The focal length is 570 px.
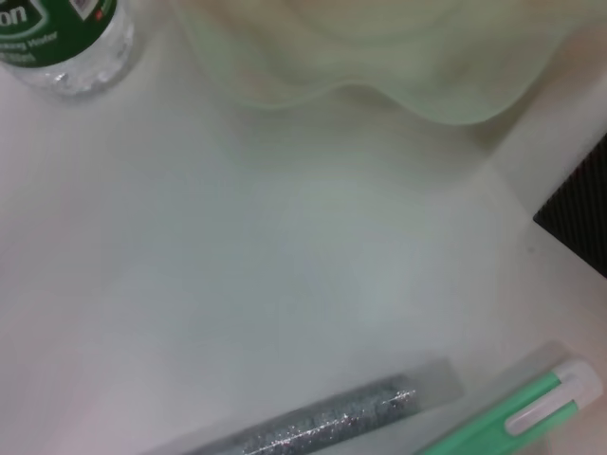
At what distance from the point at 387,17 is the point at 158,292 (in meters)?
0.151

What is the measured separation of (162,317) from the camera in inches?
8.76

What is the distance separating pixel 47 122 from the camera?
0.253 meters

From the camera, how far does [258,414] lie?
20.9cm

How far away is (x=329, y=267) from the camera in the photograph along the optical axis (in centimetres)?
22.3

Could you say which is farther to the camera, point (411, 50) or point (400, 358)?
point (411, 50)

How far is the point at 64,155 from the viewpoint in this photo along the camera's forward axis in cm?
24.7

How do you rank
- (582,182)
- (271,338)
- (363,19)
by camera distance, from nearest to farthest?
(582,182)
(271,338)
(363,19)

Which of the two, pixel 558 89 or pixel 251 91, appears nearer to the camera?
pixel 251 91

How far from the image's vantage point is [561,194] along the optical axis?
0.644 feet

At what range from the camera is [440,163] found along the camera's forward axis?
0.232 metres

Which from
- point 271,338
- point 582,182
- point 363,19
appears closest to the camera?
point 582,182

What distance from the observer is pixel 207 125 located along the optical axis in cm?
24.6

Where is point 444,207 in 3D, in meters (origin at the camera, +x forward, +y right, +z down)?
(0.226, 0.053, -0.008)

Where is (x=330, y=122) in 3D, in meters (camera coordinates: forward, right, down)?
(0.241, 0.009, -0.045)

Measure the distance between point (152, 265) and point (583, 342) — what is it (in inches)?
6.46

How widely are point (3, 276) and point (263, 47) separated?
14.2cm

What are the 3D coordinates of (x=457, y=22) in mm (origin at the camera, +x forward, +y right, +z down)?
(247, 63, -88)

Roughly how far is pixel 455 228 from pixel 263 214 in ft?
0.250

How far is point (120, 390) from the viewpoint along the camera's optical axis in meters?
0.215

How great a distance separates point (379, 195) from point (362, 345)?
0.196 feet

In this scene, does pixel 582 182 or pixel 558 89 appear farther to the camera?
pixel 558 89

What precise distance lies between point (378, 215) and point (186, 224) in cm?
7.8
